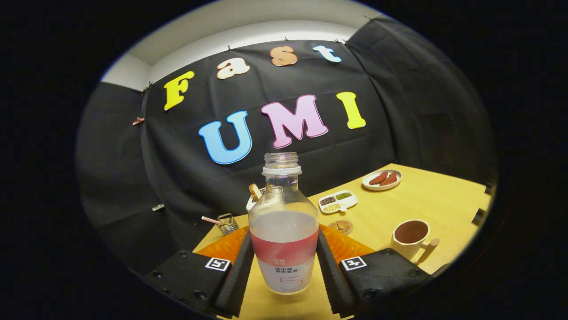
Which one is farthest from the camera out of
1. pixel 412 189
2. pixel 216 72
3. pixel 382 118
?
pixel 382 118

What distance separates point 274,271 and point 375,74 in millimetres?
1450

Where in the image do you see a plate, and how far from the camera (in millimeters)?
(382, 178), 613 millimeters

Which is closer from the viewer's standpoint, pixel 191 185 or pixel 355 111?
pixel 191 185

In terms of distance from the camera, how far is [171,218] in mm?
697

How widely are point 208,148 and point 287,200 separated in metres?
0.804

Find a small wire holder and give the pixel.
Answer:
[227,223]

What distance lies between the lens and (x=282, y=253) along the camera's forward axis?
0.308ft

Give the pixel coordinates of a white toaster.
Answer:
[254, 198]

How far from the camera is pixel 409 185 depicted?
1.547ft

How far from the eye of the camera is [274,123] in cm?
80.0

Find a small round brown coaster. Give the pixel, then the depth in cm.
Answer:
(341, 226), 41.5 cm

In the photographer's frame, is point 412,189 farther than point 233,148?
No

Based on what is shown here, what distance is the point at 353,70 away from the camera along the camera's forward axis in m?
0.863

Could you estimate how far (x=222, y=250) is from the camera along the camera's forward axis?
0.087 m

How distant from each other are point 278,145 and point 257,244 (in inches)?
29.16

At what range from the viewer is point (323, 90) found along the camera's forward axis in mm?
833

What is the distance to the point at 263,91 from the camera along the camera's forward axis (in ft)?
2.541

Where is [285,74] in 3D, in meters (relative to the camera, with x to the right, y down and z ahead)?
(-0.026, -0.694, 0.786)

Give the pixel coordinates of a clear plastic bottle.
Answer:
(284,230)

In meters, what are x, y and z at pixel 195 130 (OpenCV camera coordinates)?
(-0.564, -0.244, 0.724)

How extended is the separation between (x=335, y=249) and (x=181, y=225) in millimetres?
1070

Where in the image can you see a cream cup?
(410, 238)
